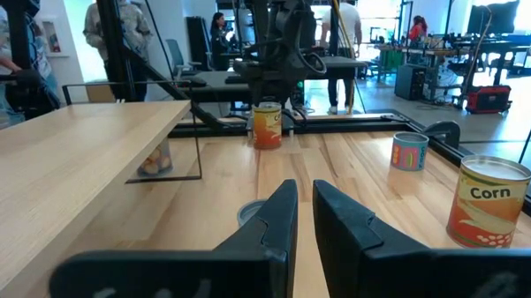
- What's the sideways correction so the jaws line up with the can @ (x=493, y=180), in millimeters?
- right by 220 mm
- From the tips of the fingers, how far forward along the approach axis is the can @ (x=493, y=180), in millimeters?
- 179 mm
